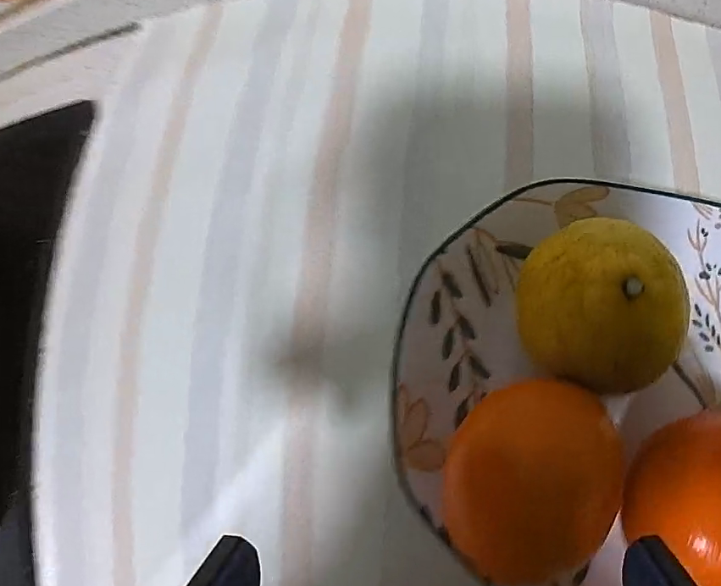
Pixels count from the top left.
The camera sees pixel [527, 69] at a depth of 0.23 metres.
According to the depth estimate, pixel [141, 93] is 0.26 metres from the camera.
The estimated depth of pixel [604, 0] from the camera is 0.23 metres.
